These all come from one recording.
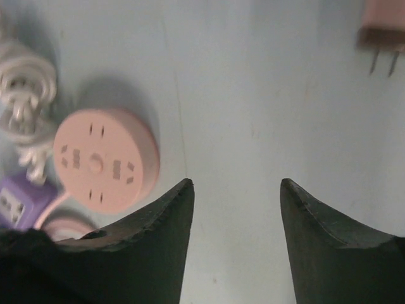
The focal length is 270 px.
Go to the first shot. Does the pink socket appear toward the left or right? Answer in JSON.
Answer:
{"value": "left"}
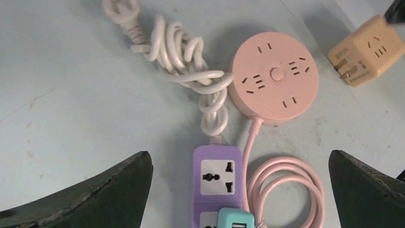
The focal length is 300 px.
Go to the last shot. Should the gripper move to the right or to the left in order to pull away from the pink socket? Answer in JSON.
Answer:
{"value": "left"}
